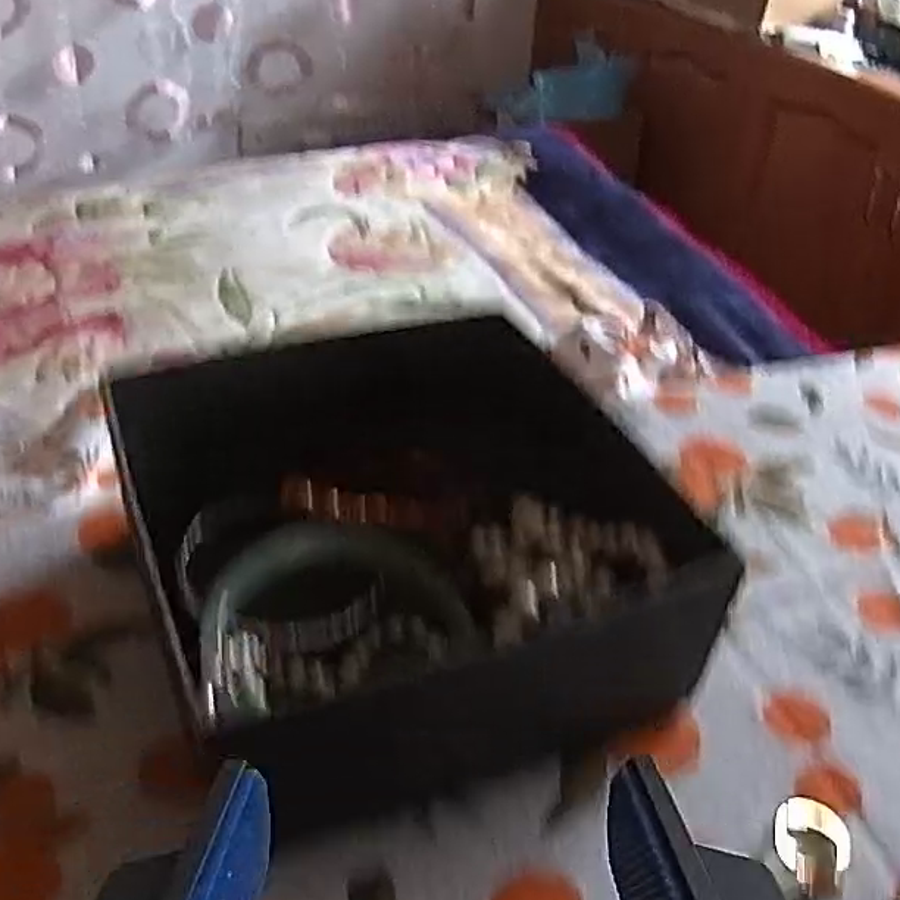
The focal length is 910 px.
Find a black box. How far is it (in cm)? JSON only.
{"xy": [518, 718], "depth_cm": 20.0}
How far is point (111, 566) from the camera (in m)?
0.263
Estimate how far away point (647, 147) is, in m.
1.804
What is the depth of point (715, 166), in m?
1.649
